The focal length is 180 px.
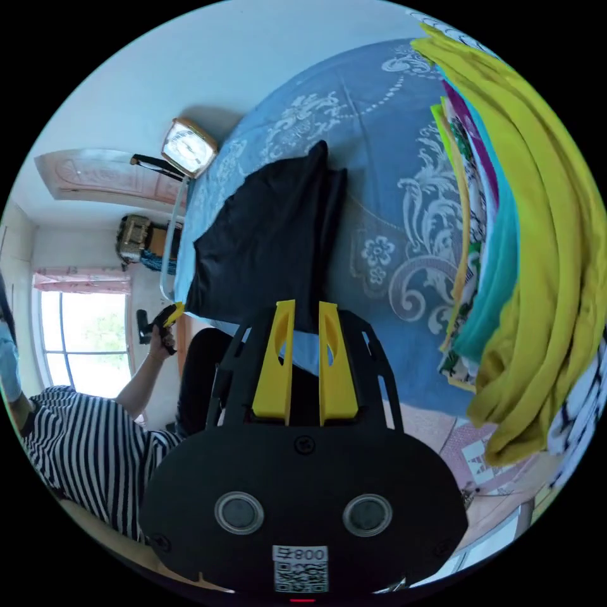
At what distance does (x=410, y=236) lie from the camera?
19.4cm

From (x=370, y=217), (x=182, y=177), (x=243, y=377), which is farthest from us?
(x=182, y=177)

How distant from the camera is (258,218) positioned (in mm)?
393

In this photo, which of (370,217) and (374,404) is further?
(370,217)

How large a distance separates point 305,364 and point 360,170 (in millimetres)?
344

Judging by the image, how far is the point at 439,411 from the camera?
15.6cm

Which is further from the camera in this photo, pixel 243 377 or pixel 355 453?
pixel 243 377

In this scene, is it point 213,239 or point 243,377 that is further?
point 213,239

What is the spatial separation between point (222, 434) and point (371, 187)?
0.316 metres

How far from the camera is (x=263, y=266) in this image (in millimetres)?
367

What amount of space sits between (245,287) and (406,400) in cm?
39.2

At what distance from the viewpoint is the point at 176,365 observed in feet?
10.084

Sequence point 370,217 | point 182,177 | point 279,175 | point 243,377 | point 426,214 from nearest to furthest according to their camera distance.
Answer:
point 243,377
point 426,214
point 370,217
point 279,175
point 182,177

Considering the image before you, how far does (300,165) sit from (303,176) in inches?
2.25

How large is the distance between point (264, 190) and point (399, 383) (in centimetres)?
48.2

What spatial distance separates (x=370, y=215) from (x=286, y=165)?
0.266m

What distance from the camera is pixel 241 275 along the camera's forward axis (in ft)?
1.400

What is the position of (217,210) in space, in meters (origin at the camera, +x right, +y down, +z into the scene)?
(-0.386, -0.423, 0.641)

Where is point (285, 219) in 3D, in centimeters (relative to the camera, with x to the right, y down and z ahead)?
(-4.2, -17.7, 32.3)

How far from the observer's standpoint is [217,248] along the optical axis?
1.779ft

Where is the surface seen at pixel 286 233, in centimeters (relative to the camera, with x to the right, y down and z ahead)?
(-3.9, -14.3, 31.9)

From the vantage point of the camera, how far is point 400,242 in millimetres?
202

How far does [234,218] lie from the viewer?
1.577 ft
